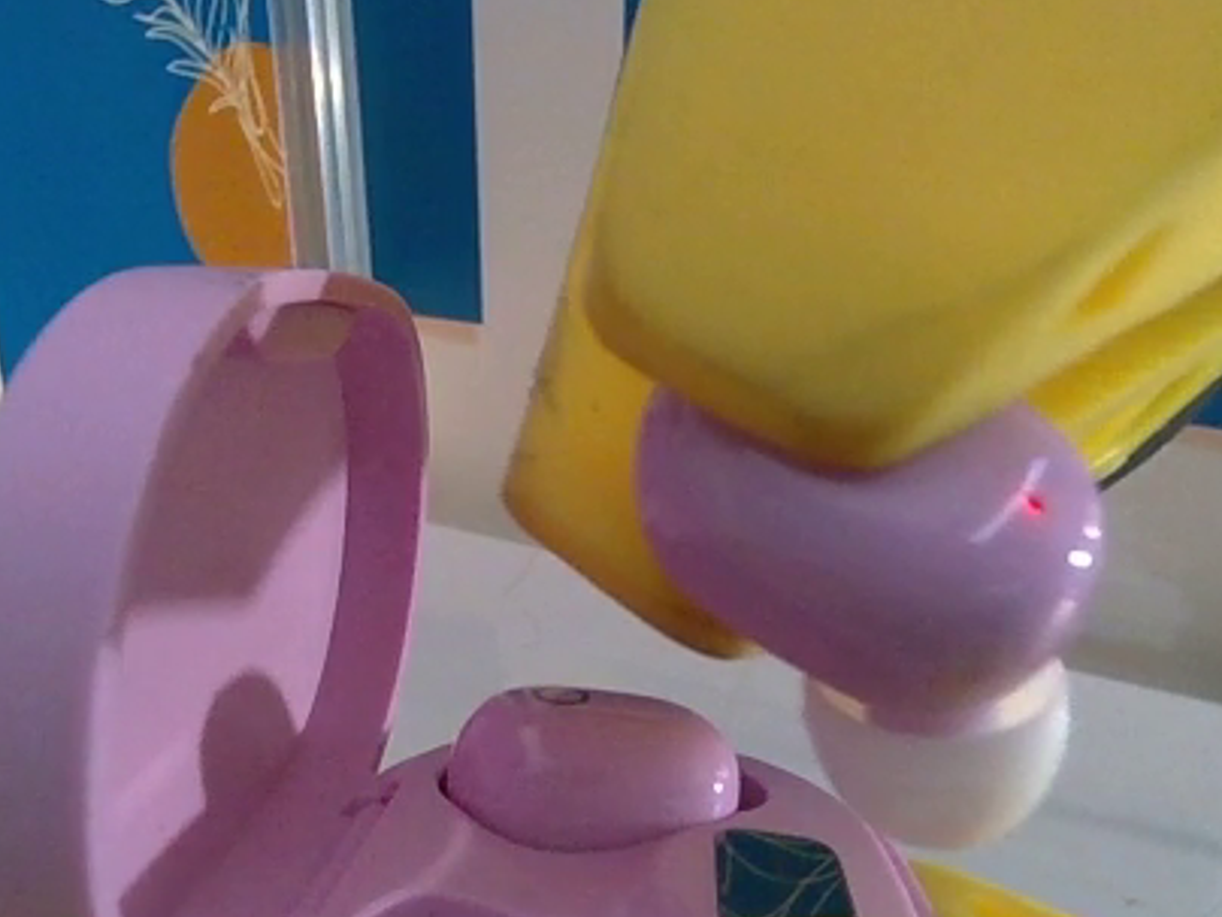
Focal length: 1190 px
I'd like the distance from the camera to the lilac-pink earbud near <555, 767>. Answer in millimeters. 82 millimeters
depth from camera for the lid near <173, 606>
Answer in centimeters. 6.6 centimeters
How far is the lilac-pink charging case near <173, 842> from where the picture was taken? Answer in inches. 2.7 inches
